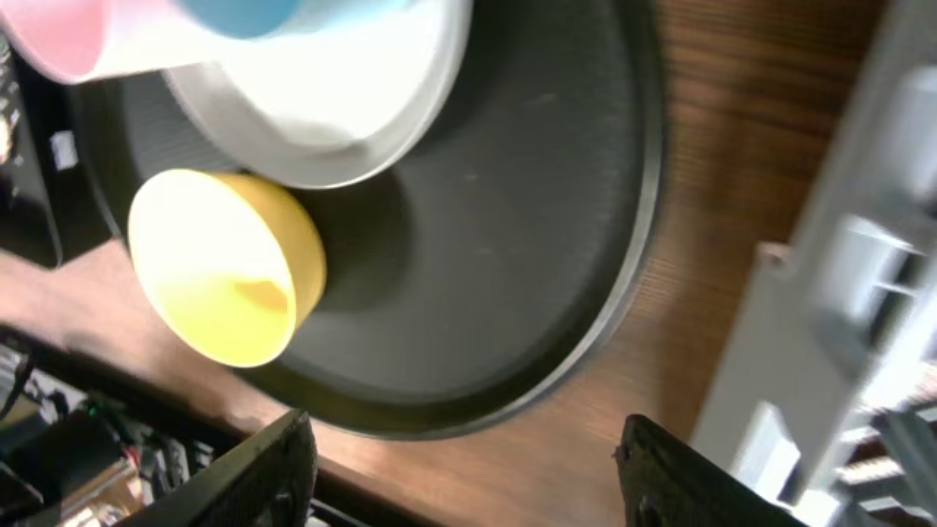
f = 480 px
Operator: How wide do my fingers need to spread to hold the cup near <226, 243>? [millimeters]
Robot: 118
